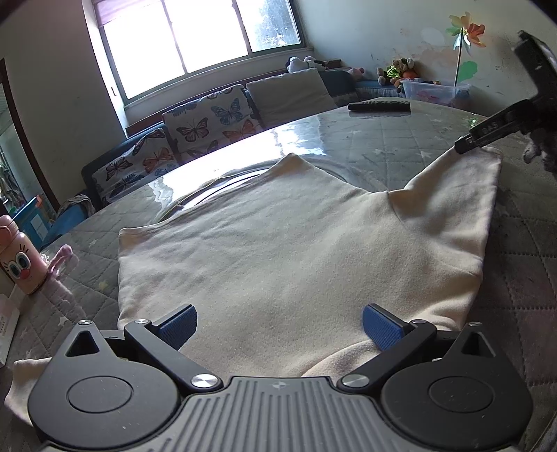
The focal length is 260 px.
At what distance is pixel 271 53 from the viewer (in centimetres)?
221.4

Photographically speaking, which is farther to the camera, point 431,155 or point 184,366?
point 431,155

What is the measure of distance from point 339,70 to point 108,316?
234.1 cm

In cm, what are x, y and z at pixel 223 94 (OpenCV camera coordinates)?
(-39.9, -102.3, 155.1)

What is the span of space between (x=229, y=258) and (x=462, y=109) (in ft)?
5.354

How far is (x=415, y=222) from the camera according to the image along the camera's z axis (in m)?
0.195

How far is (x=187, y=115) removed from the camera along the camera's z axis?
152.7 centimetres

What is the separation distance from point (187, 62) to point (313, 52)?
1389mm

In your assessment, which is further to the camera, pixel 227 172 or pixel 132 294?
pixel 227 172

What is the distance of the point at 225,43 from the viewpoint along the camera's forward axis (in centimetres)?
207.0

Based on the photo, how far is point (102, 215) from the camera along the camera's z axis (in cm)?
47.2

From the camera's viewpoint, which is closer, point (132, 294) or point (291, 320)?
point (291, 320)

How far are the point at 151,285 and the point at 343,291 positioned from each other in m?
0.183

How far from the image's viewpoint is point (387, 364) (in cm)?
6.5

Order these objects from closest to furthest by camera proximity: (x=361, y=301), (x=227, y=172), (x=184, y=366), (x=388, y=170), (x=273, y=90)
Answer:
(x=184, y=366)
(x=361, y=301)
(x=388, y=170)
(x=227, y=172)
(x=273, y=90)

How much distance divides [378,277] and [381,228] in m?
0.051

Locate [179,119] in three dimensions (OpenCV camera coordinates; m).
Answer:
(-0.696, -0.836, 1.525)

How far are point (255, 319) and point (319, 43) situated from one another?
9.823 feet

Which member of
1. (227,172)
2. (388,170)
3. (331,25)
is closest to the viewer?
(388,170)

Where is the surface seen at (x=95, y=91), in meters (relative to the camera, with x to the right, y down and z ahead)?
(-1.370, -1.110, 1.287)

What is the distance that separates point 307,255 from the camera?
8.52 inches

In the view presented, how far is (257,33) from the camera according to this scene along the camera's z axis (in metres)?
2.120

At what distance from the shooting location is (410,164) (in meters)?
0.303
